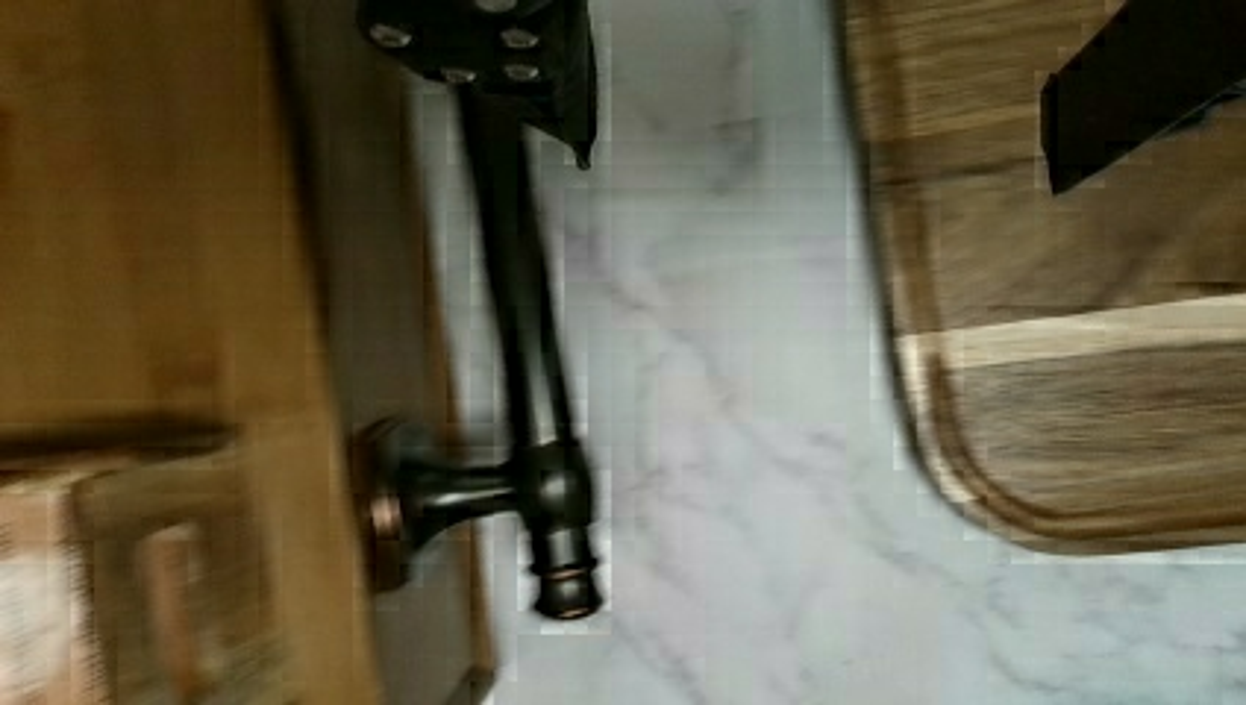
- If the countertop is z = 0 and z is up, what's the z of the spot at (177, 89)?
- 5.1in
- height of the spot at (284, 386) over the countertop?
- 5.1in
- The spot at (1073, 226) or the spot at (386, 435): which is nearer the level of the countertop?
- the spot at (1073, 226)
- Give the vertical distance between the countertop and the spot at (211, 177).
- 5.0in
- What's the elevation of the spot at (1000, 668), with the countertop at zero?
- 0.0in
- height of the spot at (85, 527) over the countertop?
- 7.4in
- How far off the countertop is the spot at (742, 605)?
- 0.0in
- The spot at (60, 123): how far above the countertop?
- 5.0in
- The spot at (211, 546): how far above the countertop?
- 6.0in
